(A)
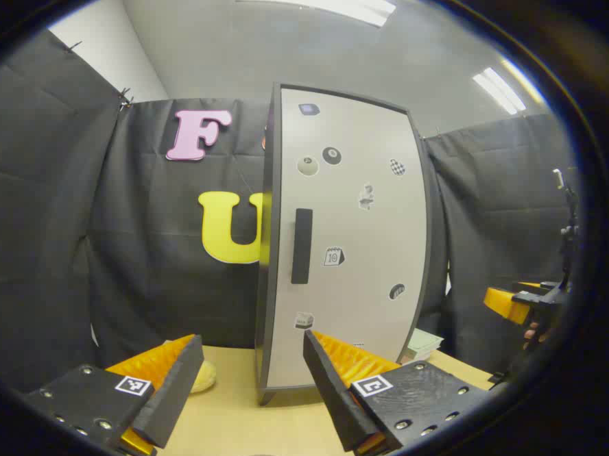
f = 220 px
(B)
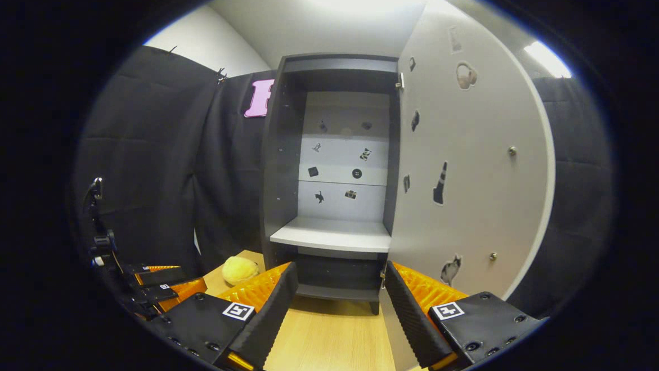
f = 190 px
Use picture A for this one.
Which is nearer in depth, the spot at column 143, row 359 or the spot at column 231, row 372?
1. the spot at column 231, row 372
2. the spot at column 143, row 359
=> 2
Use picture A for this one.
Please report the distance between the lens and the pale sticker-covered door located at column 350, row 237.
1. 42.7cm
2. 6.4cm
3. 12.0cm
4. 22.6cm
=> 1
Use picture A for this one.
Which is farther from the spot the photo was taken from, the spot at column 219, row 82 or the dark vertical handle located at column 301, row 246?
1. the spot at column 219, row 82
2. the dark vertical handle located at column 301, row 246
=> 1
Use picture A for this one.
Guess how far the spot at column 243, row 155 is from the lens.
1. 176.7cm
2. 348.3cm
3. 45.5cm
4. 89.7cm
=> 4
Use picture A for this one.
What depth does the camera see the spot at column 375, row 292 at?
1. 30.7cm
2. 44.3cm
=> 2
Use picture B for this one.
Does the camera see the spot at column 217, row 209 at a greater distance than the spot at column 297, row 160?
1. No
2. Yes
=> 2
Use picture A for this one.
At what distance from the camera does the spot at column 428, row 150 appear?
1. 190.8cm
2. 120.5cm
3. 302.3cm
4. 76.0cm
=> 2
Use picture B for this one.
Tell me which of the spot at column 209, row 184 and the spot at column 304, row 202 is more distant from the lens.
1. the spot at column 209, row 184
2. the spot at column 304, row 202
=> 1
